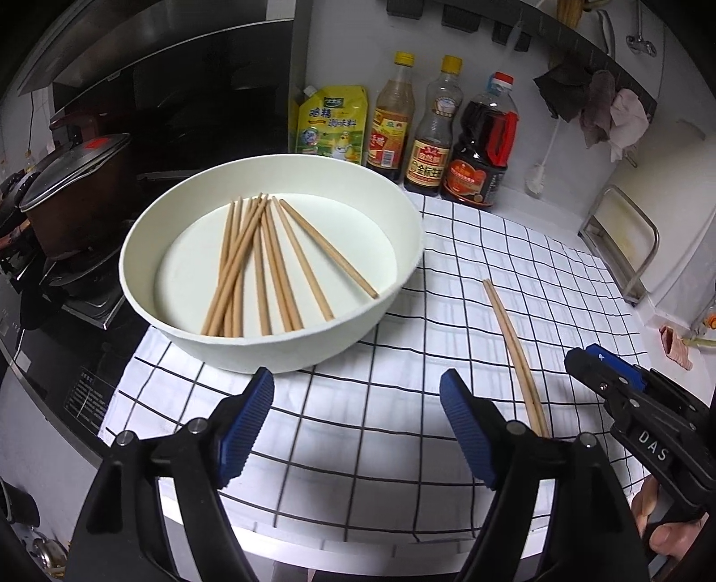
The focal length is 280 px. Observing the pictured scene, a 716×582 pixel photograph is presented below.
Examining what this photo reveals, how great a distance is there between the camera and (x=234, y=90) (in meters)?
0.332

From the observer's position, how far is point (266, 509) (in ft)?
0.451

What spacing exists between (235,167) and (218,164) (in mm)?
202

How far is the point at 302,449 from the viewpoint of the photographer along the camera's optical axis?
17.4 cm

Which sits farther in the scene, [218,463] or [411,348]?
[411,348]

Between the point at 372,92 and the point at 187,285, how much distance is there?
0.440m

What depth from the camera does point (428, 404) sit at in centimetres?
21.1

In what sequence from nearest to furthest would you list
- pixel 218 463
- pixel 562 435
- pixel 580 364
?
pixel 218 463 < pixel 580 364 < pixel 562 435

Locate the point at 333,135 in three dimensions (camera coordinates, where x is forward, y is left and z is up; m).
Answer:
(0.437, 0.044, 0.304)

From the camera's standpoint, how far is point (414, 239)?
9.44 inches

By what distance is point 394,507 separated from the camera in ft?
0.491

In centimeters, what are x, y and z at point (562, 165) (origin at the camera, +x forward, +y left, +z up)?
(40.4, -43.4, 28.5)

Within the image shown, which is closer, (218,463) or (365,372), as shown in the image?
(218,463)

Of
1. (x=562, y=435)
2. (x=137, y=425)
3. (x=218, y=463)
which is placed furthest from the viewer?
(x=562, y=435)

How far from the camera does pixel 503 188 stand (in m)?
0.474

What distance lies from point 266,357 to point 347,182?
254 millimetres

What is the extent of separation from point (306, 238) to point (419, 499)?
0.275 meters

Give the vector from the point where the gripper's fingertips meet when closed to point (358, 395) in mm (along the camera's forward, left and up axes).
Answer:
(80, -1, -41)

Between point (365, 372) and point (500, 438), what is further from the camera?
point (365, 372)

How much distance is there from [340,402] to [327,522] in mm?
96

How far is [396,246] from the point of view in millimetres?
290

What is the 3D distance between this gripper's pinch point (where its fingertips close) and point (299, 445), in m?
0.093

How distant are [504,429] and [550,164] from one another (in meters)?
0.589

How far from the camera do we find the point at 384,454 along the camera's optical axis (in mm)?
179

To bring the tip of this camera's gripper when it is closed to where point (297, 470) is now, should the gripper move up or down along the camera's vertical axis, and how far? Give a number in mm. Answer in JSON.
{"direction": "down", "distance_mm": 84}

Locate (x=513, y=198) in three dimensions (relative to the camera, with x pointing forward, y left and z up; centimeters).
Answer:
(48.3, -33.1, 21.6)

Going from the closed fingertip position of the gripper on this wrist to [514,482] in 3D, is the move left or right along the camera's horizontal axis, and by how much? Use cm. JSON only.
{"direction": "right", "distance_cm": 4.0}
